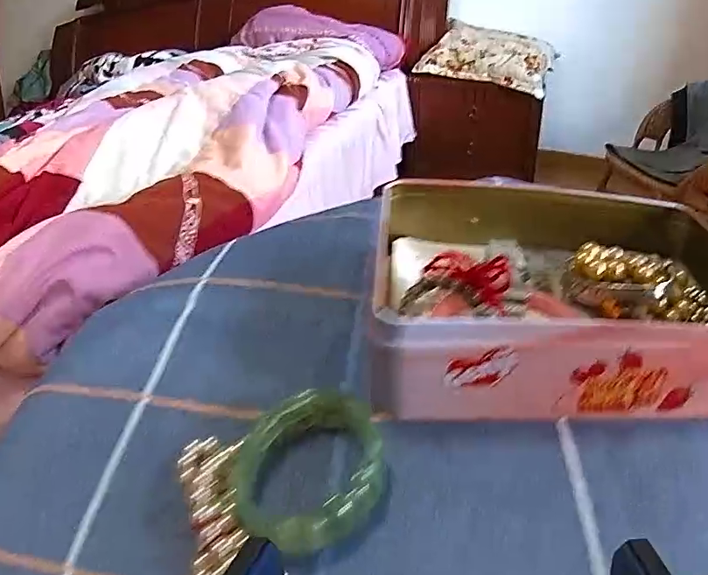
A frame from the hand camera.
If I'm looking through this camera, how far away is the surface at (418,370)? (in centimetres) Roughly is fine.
20cm

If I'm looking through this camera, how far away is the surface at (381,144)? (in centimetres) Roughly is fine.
165cm

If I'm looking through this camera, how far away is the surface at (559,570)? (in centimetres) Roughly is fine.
15cm

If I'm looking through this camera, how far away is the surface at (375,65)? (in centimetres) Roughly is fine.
172cm

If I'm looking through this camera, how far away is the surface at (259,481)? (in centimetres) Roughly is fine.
19cm

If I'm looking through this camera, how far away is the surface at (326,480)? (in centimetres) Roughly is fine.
19cm

